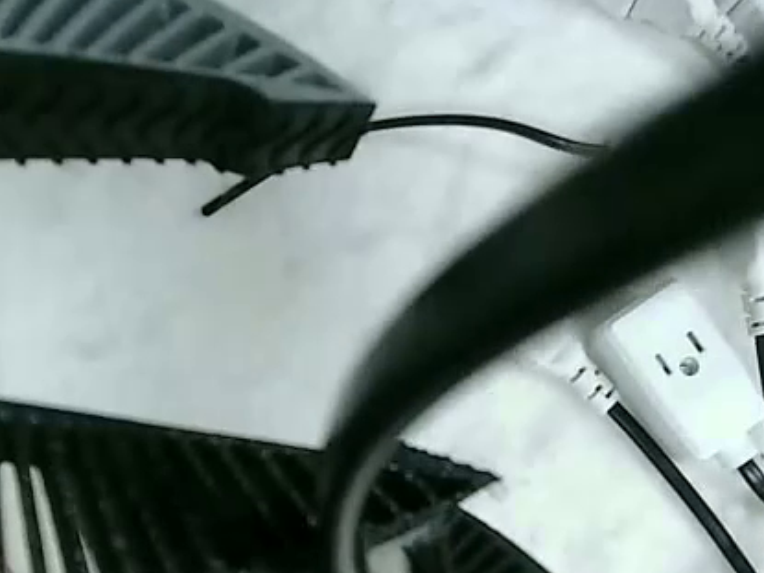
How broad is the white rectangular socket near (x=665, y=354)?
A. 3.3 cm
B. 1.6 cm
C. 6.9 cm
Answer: A
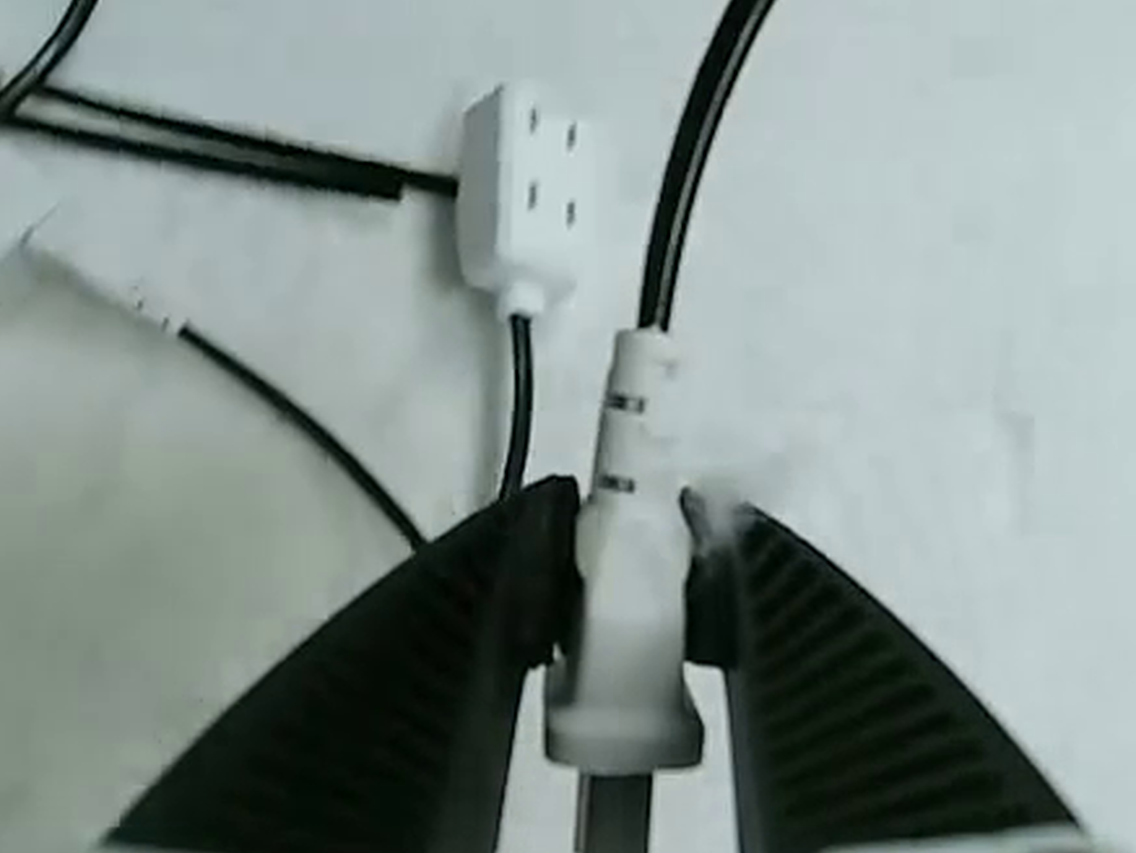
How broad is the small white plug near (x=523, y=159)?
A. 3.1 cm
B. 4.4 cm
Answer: A
